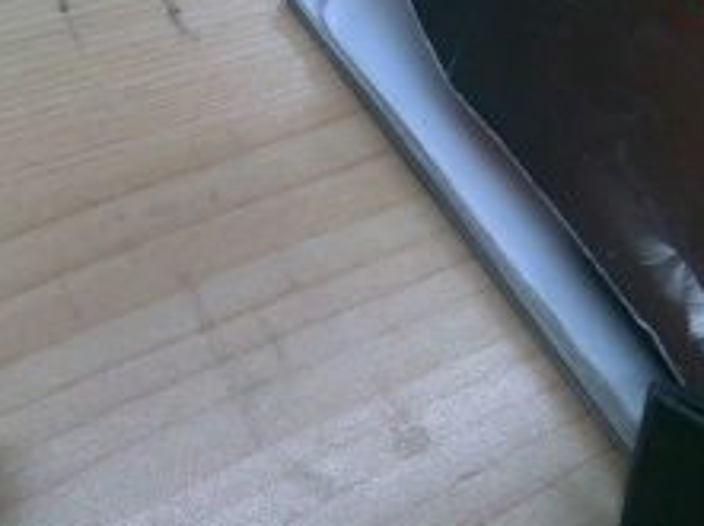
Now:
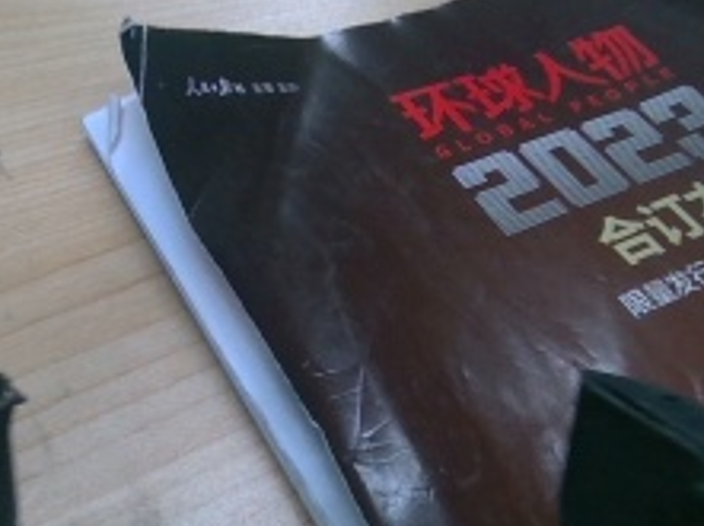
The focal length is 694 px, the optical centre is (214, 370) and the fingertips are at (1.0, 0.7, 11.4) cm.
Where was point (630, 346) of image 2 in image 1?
out of view
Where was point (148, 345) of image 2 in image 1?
[386, 233]
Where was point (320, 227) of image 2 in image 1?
[598, 97]
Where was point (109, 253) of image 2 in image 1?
[326, 126]
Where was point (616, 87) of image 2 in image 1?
out of view
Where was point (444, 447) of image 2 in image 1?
out of view
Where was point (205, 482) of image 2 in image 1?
[478, 396]
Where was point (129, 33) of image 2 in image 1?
out of view
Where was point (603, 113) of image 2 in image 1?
out of view
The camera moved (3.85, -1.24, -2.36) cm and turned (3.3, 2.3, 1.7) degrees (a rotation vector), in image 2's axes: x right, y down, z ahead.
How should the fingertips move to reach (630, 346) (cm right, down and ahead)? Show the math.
In image 1: out of view, so can't triangulate
Depth ≈ 13.9 cm
Right of the camera = (x − centre x) × depth ÷ focal length = (630 − 214) × 13.9 ÷ 694 = 8.3 cm
Down from the camera = (y − centre y) × depth ÷ focal length = (346 − 370) × 13.9 ÷ 694 = -0.5 cm
Offset = (right, down, depth) − fingertips = (8.3, -0.5, 13.9) − (1.0, 0.7, 11.4) = (7.3, -1.2, 2.5) cm
Would closing now pinch that exact spot? no
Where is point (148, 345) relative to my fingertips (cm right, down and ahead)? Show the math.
In image 1: (386, 233)
Lens distortion: small
With the camera's turn undone = (386, 233) rotated by (-3.3, -2.3, -1.7) degrees = (352, 271)
Parallax in x = 352 − 148 = 204 px
Pixels from centre = 352 − 214 = 138 px
Depth = (focal length × move right − pixels from centre × move ahead) ÷ parallax = (694 × 3.85 − 138 × (-2.36)) ÷ 204 = (2671.9 − (-325.68)) ÷ 204 = 2997.58 ÷ 204 = 14.7 cm
Right of the camera = (x − centre x) × depth ÷ focal length = (148 − 214) × 14.7 ÷ 694 = -1.4 cm
Down from the camera = (y − centre y) × depth ÷ focal length = (345 − 370) × 14.7 ÷ 694 = -0.5 cm
Offset = (right, down, depth) − fingertips = (-1.4, -0.5, 14.7) − (1.0, 0.7, 11.4) = (-2.4, -1.2, 3.3) cm
Would closing now pinch that exact spot? no
